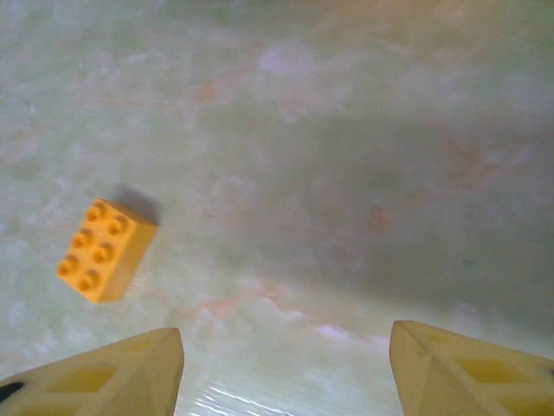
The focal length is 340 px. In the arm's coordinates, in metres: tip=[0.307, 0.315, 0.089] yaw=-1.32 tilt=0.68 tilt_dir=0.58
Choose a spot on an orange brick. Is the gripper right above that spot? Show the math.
Orange brick: pixel (106, 250)
Going straight down, the gripper lands at: (324, 312)
Gap right in the picture: about -0.107 m
Gap up in the picture: about 0.033 m
Picture right, in the arm's axes = (cos(yaw), sin(yaw)) = (cos(-1.32), sin(-1.32)) = (0.248, -0.969)
Picture up, in the arm's axes = (-sin(yaw), cos(yaw)) = (0.969, 0.248)
Move = gap right * picture right + gap up * picture up = -0.107 * (0.248, -0.969) + 0.033 * (0.969, 0.248) = (0.005, 0.112) m
Goal = tip + move = (0.307, 0.315) + (0.005, 0.112) = (0.312, 0.427) m
Distance to move = sqrt(0.005^2 + 0.112^2) = 0.112 m
Lined up (within 0.02 m)? 0.112 >= 0.02, so no
